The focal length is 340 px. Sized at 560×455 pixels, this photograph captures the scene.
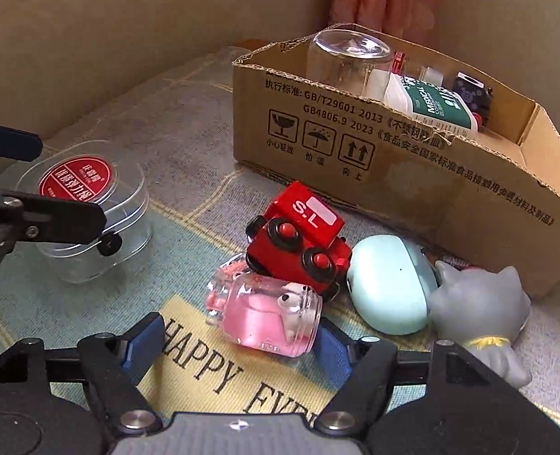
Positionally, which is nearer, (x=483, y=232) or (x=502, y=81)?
(x=483, y=232)

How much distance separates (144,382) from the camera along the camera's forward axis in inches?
5.25

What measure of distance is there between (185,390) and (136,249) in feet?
0.288

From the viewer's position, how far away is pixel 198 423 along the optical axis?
0.054 m

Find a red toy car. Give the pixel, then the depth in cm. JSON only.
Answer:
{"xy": [301, 233], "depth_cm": 16.0}

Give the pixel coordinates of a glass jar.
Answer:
(345, 60)

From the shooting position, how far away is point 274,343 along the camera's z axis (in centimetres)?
13.4

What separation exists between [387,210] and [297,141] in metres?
0.071

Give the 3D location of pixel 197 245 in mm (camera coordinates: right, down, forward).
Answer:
(-47, 10, 191)

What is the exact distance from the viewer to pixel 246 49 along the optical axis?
42.5 cm

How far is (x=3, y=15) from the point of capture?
0.167m

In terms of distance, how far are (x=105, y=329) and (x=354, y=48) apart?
0.657 feet

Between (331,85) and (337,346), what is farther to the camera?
(331,85)

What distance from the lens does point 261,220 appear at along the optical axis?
0.165 m

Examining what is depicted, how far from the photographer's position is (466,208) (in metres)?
0.175

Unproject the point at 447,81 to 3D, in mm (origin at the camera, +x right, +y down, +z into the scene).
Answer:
(194, -165, 327)

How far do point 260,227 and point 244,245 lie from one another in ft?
0.118

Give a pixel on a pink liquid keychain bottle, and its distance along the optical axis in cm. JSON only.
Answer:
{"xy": [269, 317], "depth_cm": 13.6}

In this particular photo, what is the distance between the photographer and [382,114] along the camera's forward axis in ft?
0.553

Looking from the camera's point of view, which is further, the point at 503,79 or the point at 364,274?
the point at 503,79

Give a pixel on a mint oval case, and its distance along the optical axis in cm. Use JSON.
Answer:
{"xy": [386, 285], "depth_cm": 16.1}
